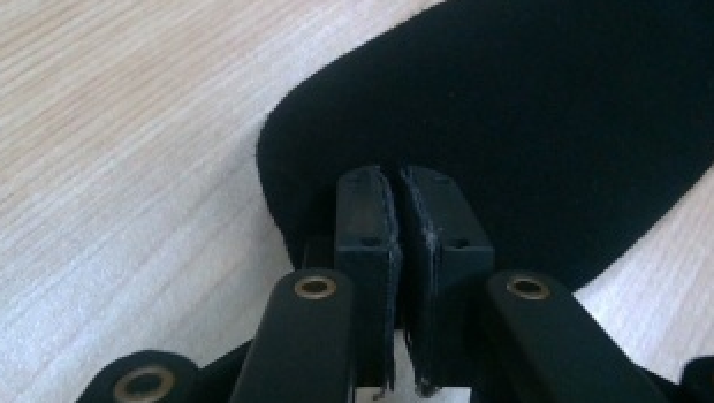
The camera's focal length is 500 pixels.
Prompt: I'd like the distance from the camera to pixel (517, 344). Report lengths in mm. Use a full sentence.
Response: The distance between the lens and pixel (517, 344) is 62 millimeters.

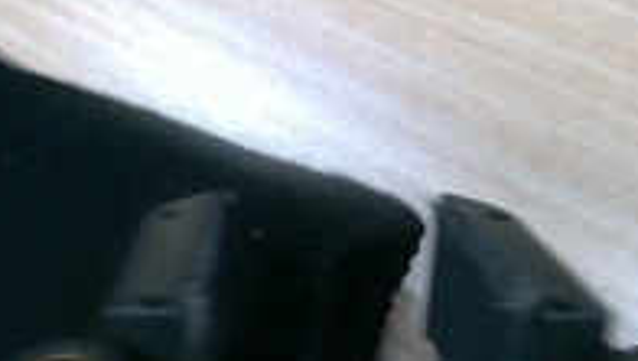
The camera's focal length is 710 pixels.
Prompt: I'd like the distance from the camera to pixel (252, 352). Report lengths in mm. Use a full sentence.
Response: The distance between the lens and pixel (252, 352) is 95 millimeters.

